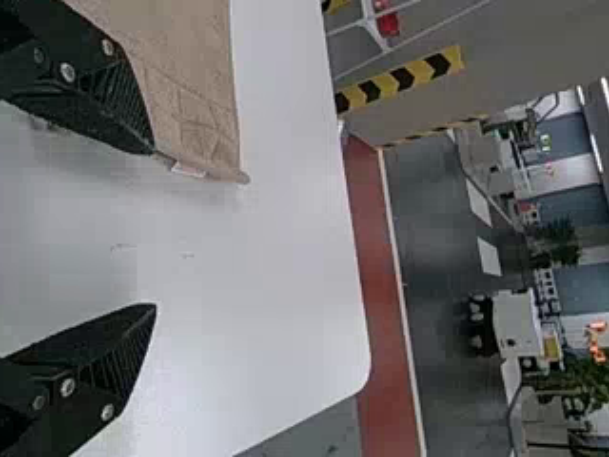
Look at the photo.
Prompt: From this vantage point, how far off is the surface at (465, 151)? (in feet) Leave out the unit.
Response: 21.4

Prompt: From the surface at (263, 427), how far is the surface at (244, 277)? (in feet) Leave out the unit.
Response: 0.4

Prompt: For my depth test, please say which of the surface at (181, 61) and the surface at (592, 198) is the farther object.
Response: surface at (592, 198)

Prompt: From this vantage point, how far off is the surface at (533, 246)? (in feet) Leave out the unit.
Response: 43.5

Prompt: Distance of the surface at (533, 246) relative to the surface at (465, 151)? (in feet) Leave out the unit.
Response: 27.9

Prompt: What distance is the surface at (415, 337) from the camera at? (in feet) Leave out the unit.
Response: 10.1

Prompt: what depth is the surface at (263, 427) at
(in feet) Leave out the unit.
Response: 1.0

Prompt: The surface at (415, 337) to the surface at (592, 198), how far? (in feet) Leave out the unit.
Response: 40.7

